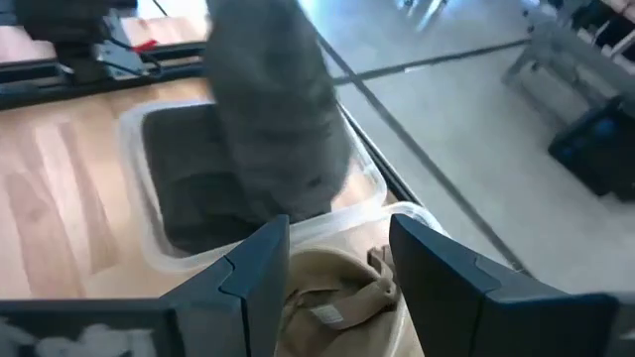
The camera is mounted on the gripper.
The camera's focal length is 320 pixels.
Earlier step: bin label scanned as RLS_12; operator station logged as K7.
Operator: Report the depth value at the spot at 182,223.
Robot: About 30.6 centimetres.
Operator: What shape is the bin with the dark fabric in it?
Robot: rectangular with rounded corners
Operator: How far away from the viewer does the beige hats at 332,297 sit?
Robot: About 33.3 centimetres.
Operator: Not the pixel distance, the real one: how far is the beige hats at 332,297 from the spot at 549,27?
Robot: About 301.3 centimetres.
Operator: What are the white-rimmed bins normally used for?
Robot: holding or storing items
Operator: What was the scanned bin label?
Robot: RLS_12
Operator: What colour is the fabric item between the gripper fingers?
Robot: beige
